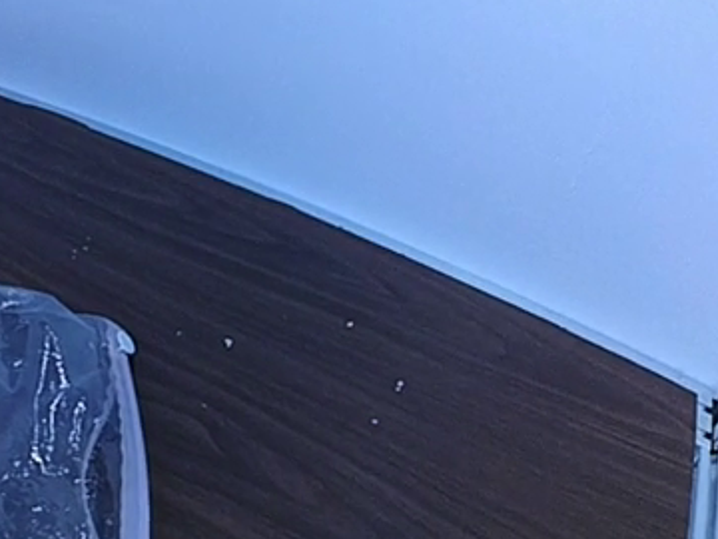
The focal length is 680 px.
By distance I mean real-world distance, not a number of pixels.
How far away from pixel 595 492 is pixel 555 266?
190 millimetres

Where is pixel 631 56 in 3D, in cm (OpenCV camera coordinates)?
(18.6, -14.4, 42.1)

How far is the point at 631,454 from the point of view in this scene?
426mm

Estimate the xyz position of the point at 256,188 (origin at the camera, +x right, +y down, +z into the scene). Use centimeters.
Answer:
(-8.8, -7.0, 57.7)

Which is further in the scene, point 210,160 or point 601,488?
point 210,160

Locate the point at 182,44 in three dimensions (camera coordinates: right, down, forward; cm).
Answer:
(-14.7, -19.4, 54.6)

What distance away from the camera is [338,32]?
49.3 centimetres

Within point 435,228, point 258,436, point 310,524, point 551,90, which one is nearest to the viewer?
point 310,524

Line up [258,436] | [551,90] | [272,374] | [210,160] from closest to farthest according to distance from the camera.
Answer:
1. [258,436]
2. [272,374]
3. [551,90]
4. [210,160]

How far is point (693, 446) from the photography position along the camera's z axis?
0.447 metres

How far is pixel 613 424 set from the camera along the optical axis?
44.5 centimetres

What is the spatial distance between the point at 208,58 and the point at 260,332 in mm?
251

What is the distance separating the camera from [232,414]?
381 mm

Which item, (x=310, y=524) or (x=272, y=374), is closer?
(x=310, y=524)

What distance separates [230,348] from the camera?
1.378 feet

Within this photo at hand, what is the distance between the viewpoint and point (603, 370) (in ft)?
1.587

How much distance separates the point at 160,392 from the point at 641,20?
38.8 cm

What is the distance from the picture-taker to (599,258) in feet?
1.648

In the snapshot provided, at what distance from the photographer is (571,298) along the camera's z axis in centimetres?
53.1

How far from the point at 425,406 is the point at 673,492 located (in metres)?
0.183

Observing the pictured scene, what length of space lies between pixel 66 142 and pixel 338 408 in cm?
36.0

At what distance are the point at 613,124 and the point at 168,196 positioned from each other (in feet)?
1.135
